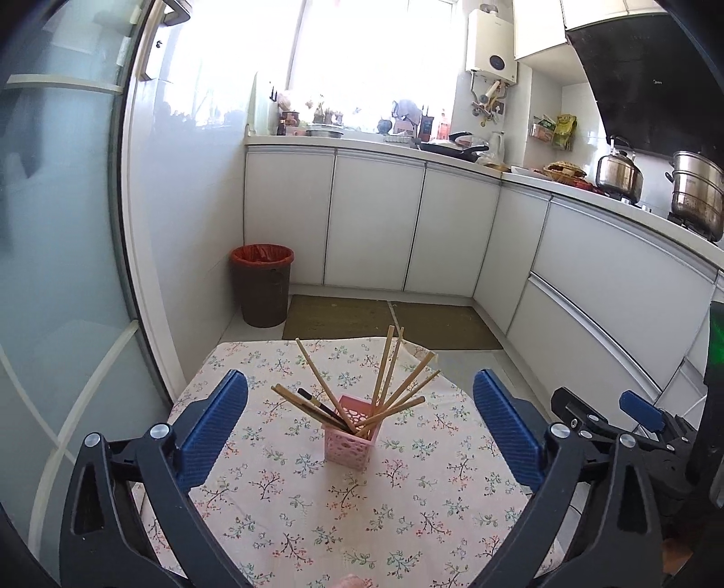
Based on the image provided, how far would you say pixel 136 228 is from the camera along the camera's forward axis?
0.31m

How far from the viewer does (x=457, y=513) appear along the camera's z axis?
1.042 feet

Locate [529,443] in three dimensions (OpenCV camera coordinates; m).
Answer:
(0.053, 0.047, 0.068)

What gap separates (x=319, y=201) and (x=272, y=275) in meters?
0.40

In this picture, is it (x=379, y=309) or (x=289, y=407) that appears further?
(x=379, y=309)

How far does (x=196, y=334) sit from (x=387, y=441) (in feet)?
2.28

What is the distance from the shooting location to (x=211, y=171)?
0.76 m

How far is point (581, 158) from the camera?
43.36 inches

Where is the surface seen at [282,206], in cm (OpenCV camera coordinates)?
(-35.6, -40.0, 117.1)

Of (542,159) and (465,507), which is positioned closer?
(465,507)

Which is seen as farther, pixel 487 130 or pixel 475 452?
pixel 487 130

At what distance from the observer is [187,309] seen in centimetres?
72.8

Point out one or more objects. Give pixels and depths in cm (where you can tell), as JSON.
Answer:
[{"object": "floral tablecloth", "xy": [317, 520], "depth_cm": 29.8}, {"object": "red liner", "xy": [262, 254], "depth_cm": 119.0}, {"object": "pink perforated holder", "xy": [347, 443], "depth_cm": 35.9}, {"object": "glass door", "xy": [59, 271]}]

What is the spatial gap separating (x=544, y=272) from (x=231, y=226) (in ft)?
4.12

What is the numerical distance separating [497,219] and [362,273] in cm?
73.3

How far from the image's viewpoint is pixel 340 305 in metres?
1.37

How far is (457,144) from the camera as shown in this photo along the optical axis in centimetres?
129.1

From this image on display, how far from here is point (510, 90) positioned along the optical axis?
4.268 feet
